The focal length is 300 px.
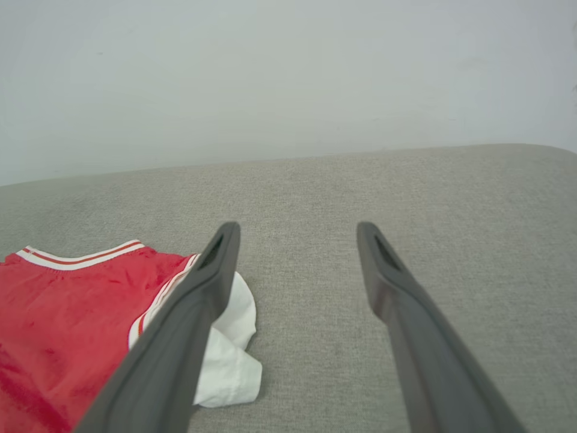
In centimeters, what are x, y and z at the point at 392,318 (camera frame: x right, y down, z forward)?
(2.8, 2.7, 7.8)

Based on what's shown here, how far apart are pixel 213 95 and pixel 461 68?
440 mm

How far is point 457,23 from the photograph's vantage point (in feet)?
1.439

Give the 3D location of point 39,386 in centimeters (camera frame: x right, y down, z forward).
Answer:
(-17.1, 11.7, 19.6)

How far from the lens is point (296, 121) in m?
0.566

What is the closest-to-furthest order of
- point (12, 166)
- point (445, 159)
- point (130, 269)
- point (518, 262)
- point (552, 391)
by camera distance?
point (552, 391) → point (518, 262) → point (130, 269) → point (445, 159) → point (12, 166)

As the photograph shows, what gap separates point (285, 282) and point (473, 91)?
49.4cm

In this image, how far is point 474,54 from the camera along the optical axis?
1.521ft

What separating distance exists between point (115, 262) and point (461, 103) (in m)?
0.587

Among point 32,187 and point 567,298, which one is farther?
point 32,187

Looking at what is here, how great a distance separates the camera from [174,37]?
49.0 centimetres

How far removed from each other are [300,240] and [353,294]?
7.8 cm

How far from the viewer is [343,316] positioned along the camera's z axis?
22.8 centimetres

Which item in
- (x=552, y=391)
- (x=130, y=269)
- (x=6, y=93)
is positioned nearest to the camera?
(x=552, y=391)

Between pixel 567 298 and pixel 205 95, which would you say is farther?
pixel 205 95

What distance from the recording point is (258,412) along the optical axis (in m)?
0.190

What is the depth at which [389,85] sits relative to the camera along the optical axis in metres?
0.509

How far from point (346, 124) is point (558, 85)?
0.372 m

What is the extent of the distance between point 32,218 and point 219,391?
1.305 feet

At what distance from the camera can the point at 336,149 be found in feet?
1.955

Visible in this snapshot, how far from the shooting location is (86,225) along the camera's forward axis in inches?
14.41

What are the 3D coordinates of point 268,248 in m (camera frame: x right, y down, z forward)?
(-0.019, 0.031, 0.291)

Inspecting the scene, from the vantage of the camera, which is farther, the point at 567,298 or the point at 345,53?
the point at 345,53
